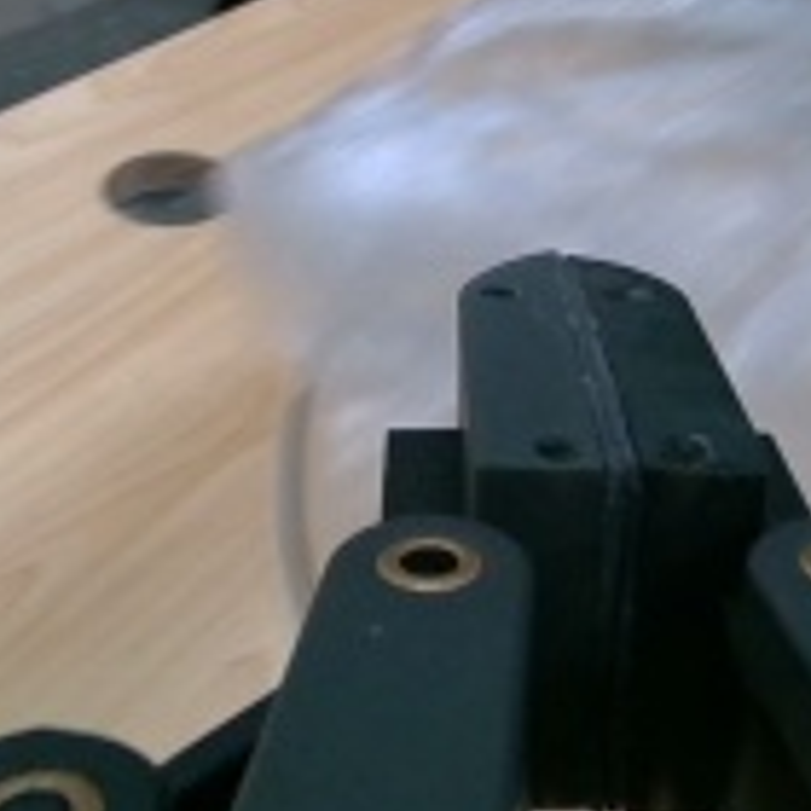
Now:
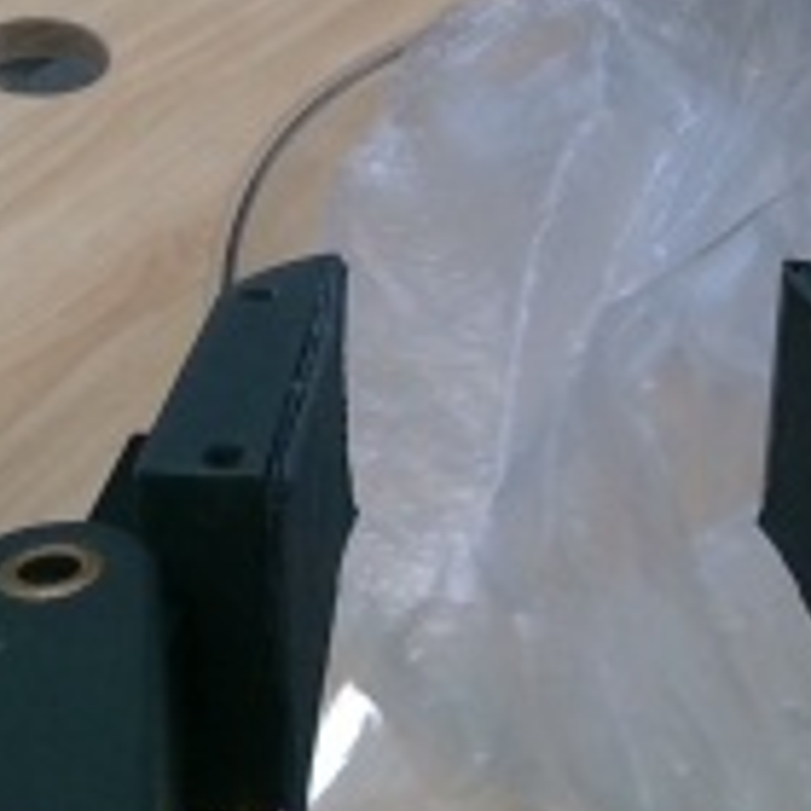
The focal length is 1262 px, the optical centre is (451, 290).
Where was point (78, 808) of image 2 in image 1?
on the gripper
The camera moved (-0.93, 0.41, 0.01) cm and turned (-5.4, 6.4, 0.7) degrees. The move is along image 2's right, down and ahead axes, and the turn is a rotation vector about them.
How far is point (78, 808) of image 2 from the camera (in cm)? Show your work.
Same point in image 1: it moves with the camera, so can't triangulate
Depth by eye ≈ 5.3 cm
